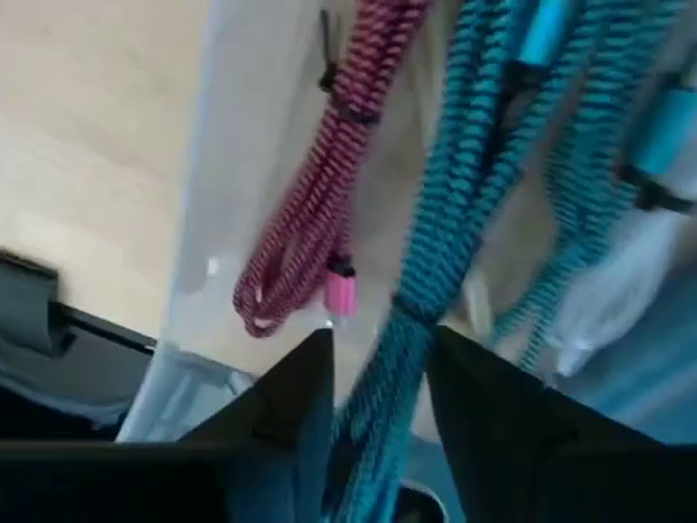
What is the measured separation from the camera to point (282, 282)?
0.128 meters

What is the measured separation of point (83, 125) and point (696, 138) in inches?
6.57

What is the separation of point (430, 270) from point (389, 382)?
2.8cm

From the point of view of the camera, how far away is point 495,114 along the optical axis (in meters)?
0.093

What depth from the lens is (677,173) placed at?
4.84 inches

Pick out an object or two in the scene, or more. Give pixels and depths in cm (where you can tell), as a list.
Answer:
- teal braided cable (447,218)
- bunched stretch (402,327): 10.6 cm
- pink braided cable (304,234)

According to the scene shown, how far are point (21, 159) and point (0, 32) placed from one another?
0.039m

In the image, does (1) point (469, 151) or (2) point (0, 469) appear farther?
(1) point (469, 151)

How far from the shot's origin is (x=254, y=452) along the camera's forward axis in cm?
4.1

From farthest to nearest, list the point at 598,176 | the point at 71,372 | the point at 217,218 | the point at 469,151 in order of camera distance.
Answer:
the point at 71,372 → the point at 217,218 → the point at 598,176 → the point at 469,151

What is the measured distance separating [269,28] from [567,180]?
0.085m

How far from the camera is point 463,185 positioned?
96 millimetres

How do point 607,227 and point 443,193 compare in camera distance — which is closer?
point 443,193

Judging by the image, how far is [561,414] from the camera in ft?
0.212

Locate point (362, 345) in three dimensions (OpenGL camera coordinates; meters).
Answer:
(0.005, -0.033, -0.185)

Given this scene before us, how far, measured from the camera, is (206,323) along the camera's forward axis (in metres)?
0.186

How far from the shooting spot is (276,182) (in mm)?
143

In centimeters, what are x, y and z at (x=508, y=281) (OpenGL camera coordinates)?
(5.3, -0.7, -15.7)
